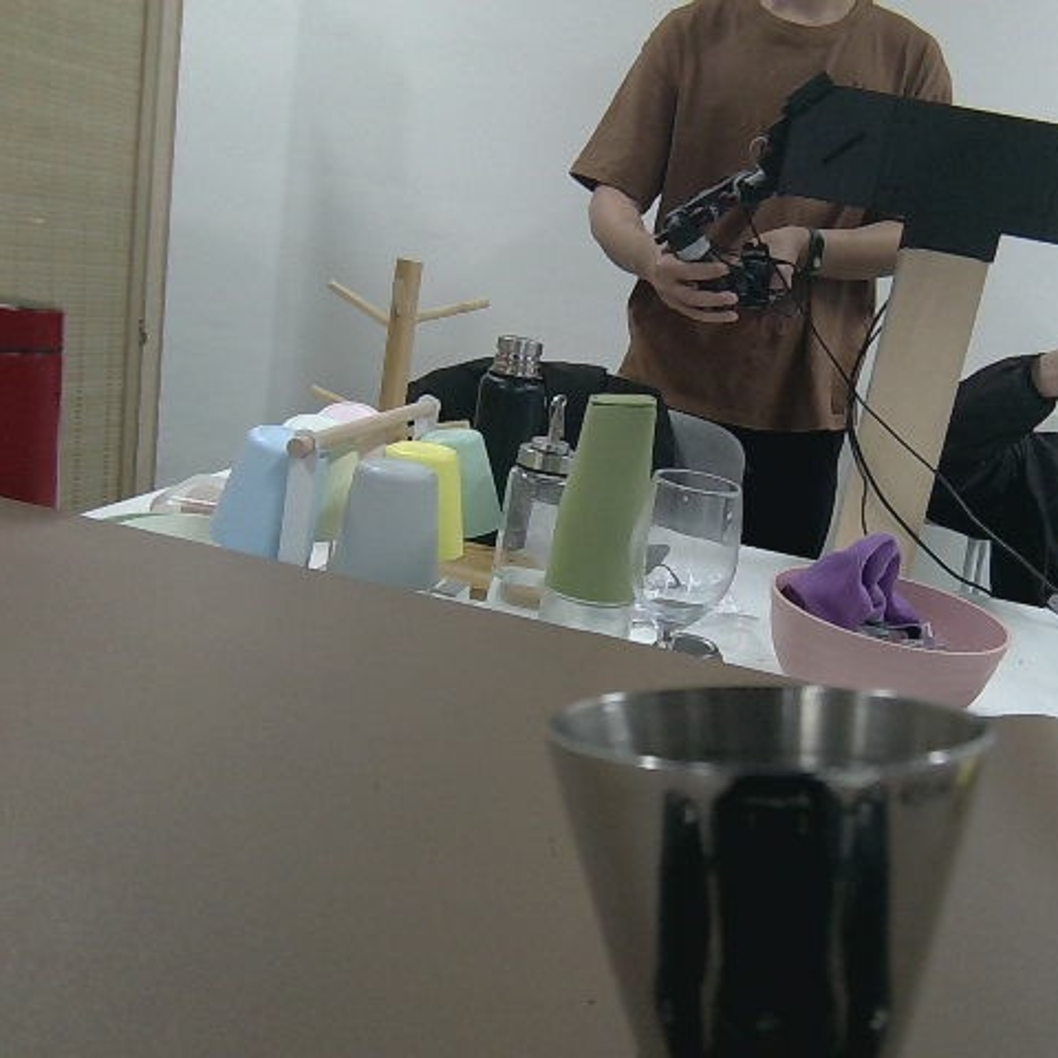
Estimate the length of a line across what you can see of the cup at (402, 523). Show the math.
True size ≈ 6.3 cm
Opposite edges: (346, 511), (437, 531)
Size in the image = √((437 - 346)² + (531 - 511)²) = 93 px
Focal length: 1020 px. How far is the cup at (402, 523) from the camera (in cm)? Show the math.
Distance from the camera = focal length · true size / size in the image = 1020 · 6.3 / 93 = 69.1 cm
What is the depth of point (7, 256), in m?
1.509
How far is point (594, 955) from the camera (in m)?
0.357
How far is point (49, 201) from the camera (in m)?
1.557
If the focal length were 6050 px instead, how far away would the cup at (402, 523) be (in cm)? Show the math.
Distance from the camera = focal length · true size / size in the image = 6050 · 6.3 / 93 = 409.8 cm
